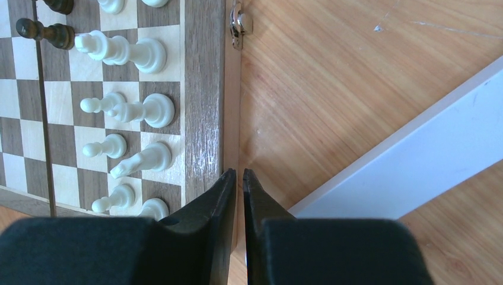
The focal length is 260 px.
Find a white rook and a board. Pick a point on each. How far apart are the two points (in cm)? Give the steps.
White rook: pixel (112, 50), depth: about 13.3 cm
Board: pixel (78, 78), depth: about 17.0 cm
Offset in the image plane: about 4.4 cm
Depth offset = 17.0 - 13.3 = 3.7 cm
Distance = sqrt(offset in the image plane^2 + depth offset^2) = sqrt(4.4^2 + 3.7^2) = 5.7 cm
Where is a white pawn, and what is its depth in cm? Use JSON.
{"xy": [112, 146], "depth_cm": 15.7}
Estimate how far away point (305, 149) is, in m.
0.15
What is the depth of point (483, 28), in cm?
11.3
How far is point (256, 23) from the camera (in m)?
0.15
